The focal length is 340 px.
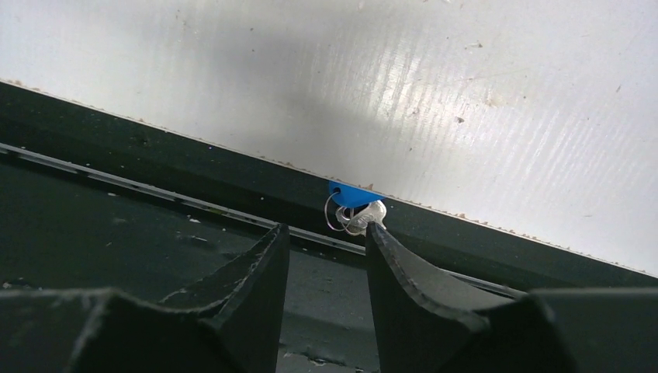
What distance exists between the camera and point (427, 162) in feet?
0.475

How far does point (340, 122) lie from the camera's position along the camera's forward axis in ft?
0.458

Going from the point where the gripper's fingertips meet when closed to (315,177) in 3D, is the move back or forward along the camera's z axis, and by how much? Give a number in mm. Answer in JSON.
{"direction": "forward", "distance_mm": 20}

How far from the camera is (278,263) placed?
113 millimetres

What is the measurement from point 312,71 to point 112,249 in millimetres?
130

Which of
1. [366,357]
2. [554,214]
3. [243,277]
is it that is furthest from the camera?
[366,357]

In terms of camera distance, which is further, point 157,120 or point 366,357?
point 366,357

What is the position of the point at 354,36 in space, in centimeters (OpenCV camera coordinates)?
(1.0, -5.9, 12.9)

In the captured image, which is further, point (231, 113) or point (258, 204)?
point (258, 204)

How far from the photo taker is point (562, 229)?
0.154 meters

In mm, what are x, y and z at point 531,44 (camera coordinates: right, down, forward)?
(78, -56, 129)

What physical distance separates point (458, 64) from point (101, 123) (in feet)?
0.552

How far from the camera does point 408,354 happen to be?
0.068 metres

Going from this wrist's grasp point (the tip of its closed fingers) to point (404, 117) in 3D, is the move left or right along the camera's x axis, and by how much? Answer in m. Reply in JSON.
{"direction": "right", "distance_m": 0.032}

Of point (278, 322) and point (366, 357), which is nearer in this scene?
point (278, 322)

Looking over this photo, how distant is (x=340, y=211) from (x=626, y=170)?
12.8 cm

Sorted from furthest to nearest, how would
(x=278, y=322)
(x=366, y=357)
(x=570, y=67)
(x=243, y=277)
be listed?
(x=366, y=357), (x=570, y=67), (x=278, y=322), (x=243, y=277)

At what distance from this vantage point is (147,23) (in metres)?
0.128

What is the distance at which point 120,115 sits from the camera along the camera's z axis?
0.457ft

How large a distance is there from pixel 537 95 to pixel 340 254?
0.111 meters

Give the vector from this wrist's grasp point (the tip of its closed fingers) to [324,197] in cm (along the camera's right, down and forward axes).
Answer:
(-0.1, -1.4, 2.3)

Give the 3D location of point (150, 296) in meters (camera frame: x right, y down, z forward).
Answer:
(-0.092, 0.055, 0.171)

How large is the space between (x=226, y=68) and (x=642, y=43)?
0.162 meters

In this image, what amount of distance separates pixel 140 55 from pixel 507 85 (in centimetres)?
14.7

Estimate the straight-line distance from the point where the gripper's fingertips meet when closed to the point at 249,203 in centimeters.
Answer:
4.9

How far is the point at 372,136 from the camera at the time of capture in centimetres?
14.1

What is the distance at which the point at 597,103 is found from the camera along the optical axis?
0.136 m
